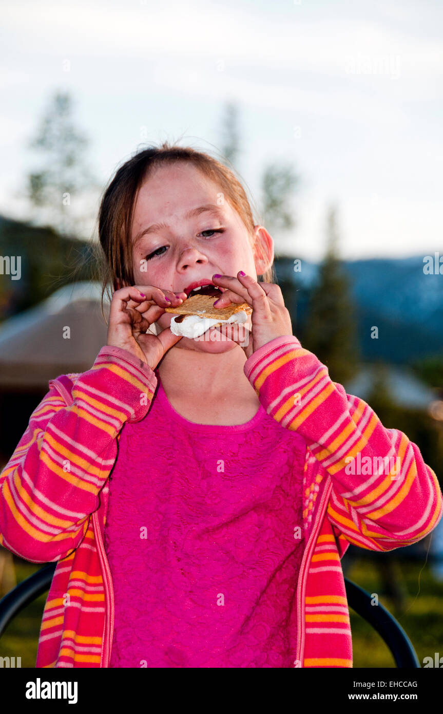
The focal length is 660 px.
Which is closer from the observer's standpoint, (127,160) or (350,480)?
(350,480)

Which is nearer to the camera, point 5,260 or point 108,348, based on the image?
point 108,348

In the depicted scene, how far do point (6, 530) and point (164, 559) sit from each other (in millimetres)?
416

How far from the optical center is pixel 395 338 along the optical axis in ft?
53.3

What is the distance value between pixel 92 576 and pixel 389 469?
858 millimetres

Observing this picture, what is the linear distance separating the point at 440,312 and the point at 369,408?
13.4 meters

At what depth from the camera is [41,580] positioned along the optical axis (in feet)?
5.90

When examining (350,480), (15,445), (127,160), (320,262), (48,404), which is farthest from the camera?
(320,262)

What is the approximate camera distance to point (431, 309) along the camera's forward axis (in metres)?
14.3

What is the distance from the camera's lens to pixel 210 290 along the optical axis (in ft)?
6.73

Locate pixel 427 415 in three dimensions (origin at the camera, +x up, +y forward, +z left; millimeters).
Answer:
(-1016, 11359, -3558)

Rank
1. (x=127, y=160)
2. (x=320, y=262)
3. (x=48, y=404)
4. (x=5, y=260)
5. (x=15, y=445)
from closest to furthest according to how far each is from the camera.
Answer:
(x=48, y=404)
(x=127, y=160)
(x=15, y=445)
(x=5, y=260)
(x=320, y=262)

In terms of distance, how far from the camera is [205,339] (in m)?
1.89

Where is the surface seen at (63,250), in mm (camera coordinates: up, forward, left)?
(2404, 14836, 3557)

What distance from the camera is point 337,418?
1608 mm

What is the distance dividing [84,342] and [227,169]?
19.0 feet

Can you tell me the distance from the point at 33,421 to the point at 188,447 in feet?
1.45

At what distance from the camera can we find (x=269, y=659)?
1677mm

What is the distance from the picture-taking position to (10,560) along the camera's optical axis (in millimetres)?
7562

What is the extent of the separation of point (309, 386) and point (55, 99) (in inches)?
483

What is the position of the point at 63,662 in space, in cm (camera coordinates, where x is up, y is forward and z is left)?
(-78, 167, 40)

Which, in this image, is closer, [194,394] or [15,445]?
[194,394]

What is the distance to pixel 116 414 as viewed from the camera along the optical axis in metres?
1.70
